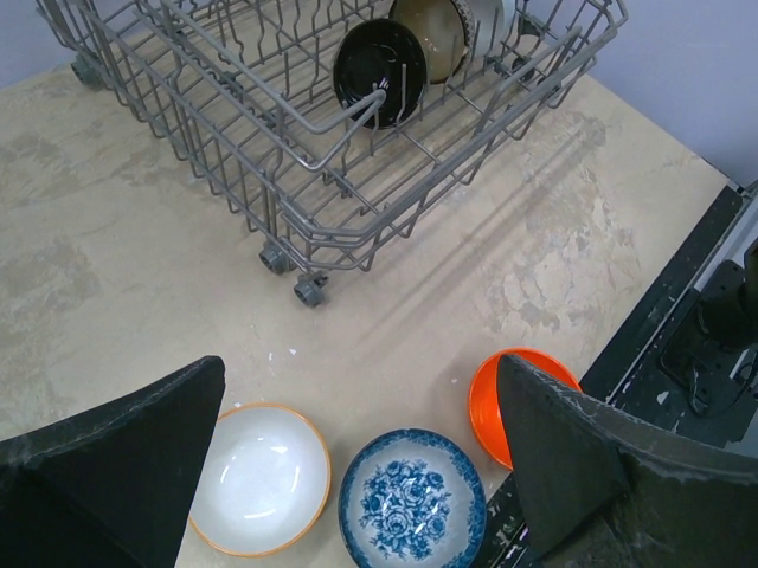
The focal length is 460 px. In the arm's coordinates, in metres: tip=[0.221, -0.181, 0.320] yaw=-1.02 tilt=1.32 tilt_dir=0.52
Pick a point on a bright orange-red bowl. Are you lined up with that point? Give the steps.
Bright orange-red bowl: pixel (482, 393)
Spot straight below the gripper: (329, 464)
Offset right in the image ≈ 0.141 m
Offset up in the image ≈ 0.067 m
Image right, in the arm's axes = (cos(yaw), sin(yaw)) = (cos(-1.02), sin(-1.02)) = (0.523, -0.852)
Image up, in the arm's axes = (-sin(yaw), cos(yaw)) = (0.852, 0.523)
Move = offset right * image right + offset up * image up = 0.141 * (0.523, -0.852) + 0.067 * (0.852, 0.523) = (0.131, -0.085) m
Goal = tip + move = (0.221, -0.181) + (0.131, -0.085) = (0.352, -0.266) m
Length of the move = sqrt(0.131^2 + (-0.085)^2) = 0.156 m
Lined up (within 0.02 m)? 0.156 >= 0.02, so no
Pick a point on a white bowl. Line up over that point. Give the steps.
White bowl: pixel (262, 491)
Spot straight below the gripper: (329, 464)
Offset right in the image ≈ -0.054 m
Offset up in the image ≈ -0.019 m
Image right, in the arm's axes = (cos(yaw), sin(yaw)) = (cos(-1.02), sin(-1.02)) = (0.523, -0.852)
Image up, in the arm's axes = (-sin(yaw), cos(yaw)) = (0.852, 0.523)
Move = offset right * image right + offset up * image up = -0.054 * (0.523, -0.852) + (-0.019) * (0.852, 0.523) = (-0.044, 0.036) m
Goal = tip + move = (0.221, -0.181) + (-0.044, 0.036) = (0.177, -0.145) m
Length of the move = sqrt((-0.044)^2 + 0.036^2) = 0.057 m
Already lined up (within 0.02 m)? 0.057 >= 0.02, so no
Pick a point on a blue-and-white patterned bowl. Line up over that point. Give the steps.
Blue-and-white patterned bowl: pixel (411, 494)
Spot straight below the gripper: (329, 464)
Offset right in the image ≈ 0.075 m
Offset up in the image ≈ -0.019 m
Image right, in the arm's axes = (cos(yaw), sin(yaw)) = (cos(-1.02), sin(-1.02)) = (0.523, -0.852)
Image up, in the arm's axes = (-sin(yaw), cos(yaw)) = (0.852, 0.523)
Move = offset right * image right + offset up * image up = 0.075 * (0.523, -0.852) + (-0.019) * (0.852, 0.523) = (0.023, -0.074) m
Goal = tip + move = (0.221, -0.181) + (0.023, -0.074) = (0.244, -0.255) m
Length of the move = sqrt(0.023^2 + (-0.074)^2) = 0.077 m
Already lined up (within 0.02 m)? 0.077 >= 0.02, so no
